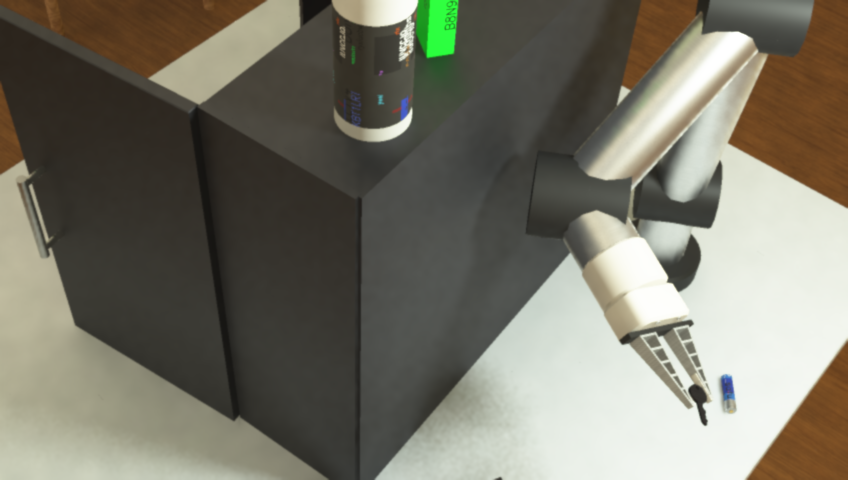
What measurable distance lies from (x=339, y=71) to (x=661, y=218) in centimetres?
63.0

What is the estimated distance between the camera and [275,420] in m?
1.339

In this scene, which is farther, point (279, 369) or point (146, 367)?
point (146, 367)

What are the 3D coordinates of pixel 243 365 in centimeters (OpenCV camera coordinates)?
(-20.0, 13.9, 129.8)

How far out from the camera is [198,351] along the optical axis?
4.324ft

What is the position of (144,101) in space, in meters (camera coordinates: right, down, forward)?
(-0.248, -0.123, 1.037)

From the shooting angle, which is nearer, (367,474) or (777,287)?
(367,474)

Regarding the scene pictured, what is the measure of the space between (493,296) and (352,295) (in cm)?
37.0

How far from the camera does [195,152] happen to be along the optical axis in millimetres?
1048

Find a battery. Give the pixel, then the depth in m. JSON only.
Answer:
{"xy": [728, 394], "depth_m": 1.436}

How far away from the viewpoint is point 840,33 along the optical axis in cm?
302.8

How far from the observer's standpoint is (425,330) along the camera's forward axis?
1246 mm

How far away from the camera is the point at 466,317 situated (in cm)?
134.4

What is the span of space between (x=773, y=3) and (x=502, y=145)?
289 mm

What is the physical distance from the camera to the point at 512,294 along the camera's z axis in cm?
145.5

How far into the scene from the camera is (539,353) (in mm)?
1480

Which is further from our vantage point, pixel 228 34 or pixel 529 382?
pixel 228 34

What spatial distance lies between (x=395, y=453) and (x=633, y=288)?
1.320ft
